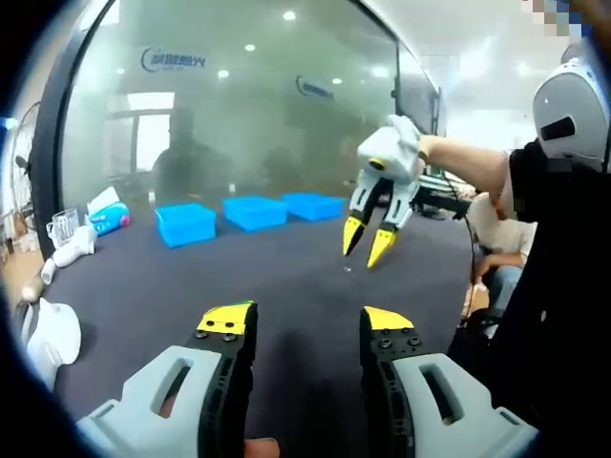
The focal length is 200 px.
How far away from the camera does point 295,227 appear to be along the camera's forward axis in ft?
1.66

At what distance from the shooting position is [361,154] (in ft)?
0.78

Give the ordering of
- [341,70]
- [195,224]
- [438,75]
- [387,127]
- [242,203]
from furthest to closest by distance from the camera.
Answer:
[438,75] → [341,70] → [242,203] → [195,224] → [387,127]

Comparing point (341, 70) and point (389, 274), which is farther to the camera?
point (341, 70)

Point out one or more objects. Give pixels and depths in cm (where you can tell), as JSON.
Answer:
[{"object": "dark round table", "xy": [286, 277], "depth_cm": 27.1}, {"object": "cup", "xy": [62, 227]}, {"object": "glass wall", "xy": [239, 114]}]

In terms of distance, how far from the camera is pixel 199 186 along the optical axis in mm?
590

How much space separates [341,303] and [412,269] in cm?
15.7

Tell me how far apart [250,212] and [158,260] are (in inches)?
8.81

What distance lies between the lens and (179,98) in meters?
0.45

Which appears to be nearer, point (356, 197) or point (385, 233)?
point (385, 233)

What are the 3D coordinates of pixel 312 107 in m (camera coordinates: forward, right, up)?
(0.812, 0.007, 0.525)

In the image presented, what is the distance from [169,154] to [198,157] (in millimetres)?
102

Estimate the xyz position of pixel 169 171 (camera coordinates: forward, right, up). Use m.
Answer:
(0.505, -0.443, 0.163)

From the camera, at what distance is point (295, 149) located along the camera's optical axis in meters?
0.81

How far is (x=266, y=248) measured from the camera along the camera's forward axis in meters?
0.37

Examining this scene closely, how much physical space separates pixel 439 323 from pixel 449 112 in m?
2.62

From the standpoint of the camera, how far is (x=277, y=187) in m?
0.80

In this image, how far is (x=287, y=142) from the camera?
782mm
